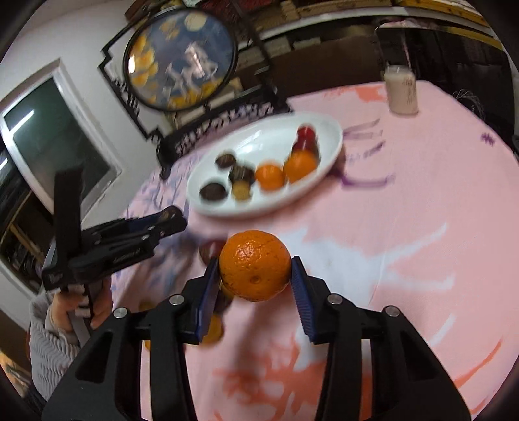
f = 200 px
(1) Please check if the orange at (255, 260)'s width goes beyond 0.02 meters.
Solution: Yes
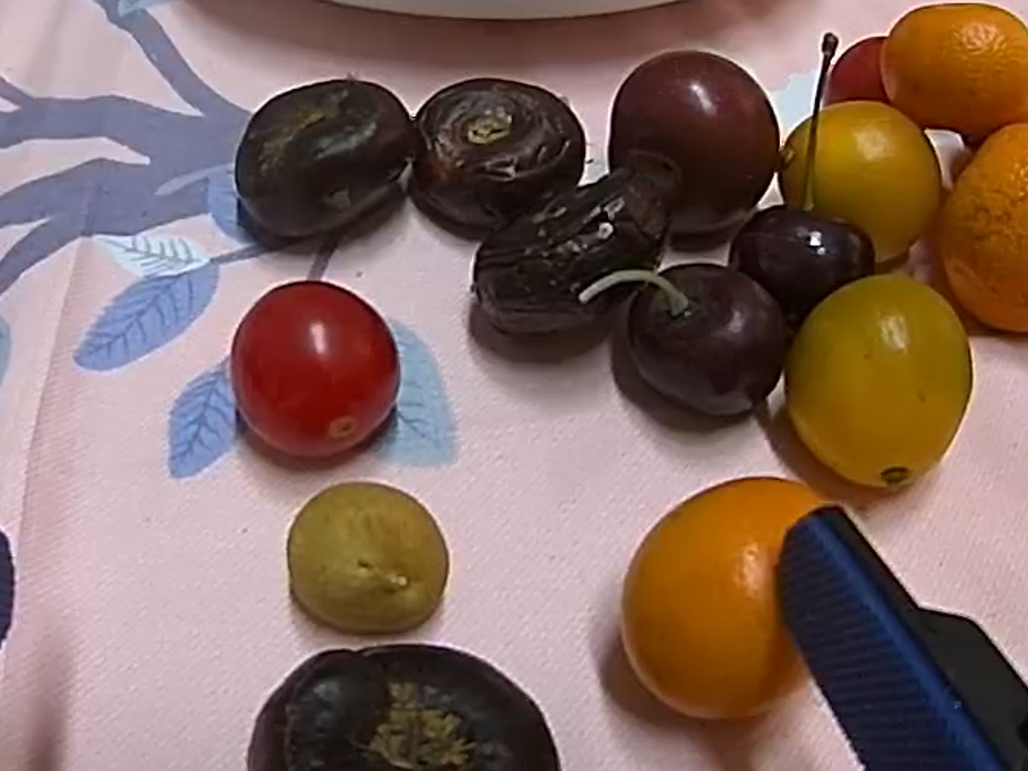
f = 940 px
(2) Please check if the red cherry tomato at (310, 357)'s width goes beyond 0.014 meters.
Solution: Yes
